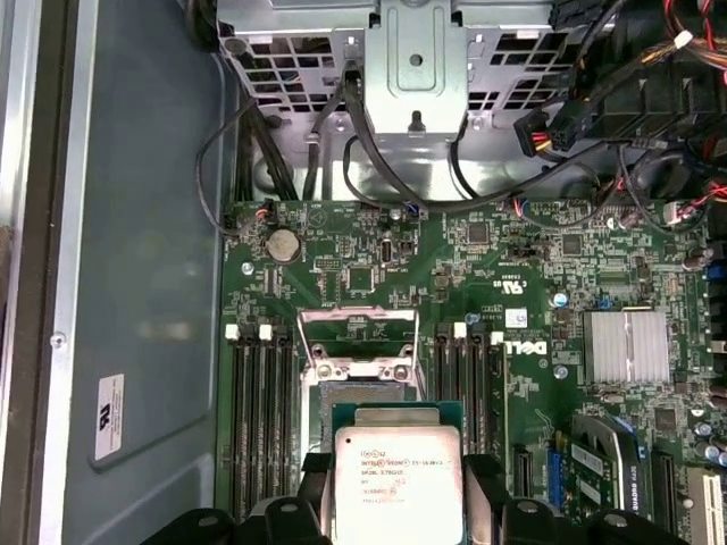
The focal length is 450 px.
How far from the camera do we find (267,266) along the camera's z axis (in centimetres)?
28.7

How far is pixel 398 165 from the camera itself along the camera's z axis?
303mm

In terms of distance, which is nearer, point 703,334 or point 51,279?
point 51,279

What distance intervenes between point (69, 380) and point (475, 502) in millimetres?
126

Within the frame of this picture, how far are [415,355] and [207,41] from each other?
0.218 metres

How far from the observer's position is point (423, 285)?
28.2cm

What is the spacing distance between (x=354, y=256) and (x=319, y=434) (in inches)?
4.42

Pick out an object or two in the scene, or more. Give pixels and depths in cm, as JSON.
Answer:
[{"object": "cpu cover", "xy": [361, 366], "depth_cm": 27.1}]

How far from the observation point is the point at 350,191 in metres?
0.302

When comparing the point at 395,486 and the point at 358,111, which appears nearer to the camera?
the point at 395,486

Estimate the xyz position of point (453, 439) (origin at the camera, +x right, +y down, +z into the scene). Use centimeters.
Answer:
(2.9, 5.2, 14.5)

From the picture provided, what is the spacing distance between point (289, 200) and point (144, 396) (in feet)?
0.512

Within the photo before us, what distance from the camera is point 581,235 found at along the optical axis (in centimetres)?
28.0

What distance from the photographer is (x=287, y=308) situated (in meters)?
0.284

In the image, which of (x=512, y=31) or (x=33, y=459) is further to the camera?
(x=512, y=31)

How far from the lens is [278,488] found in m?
0.272

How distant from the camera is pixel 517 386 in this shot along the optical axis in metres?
0.273

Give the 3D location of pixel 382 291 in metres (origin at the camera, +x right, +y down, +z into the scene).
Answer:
(0.012, 0.008, 0.283)
